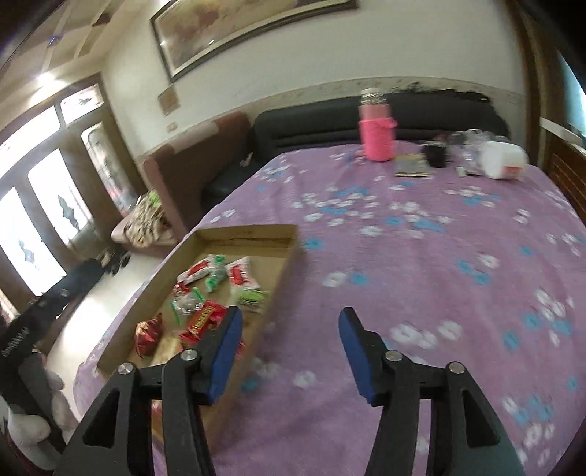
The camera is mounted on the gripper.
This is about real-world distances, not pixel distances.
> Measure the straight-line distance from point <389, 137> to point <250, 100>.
It comes to 162.0 centimeters.
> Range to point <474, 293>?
It's roughly 19.0 centimeters from the lens.
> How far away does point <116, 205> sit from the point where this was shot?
Close to 234.7 centimeters.
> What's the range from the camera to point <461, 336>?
16.5 centimeters, roughly.
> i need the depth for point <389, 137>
It's roughly 45.5 centimeters from the lens.
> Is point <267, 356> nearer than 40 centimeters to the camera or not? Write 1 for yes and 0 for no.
1
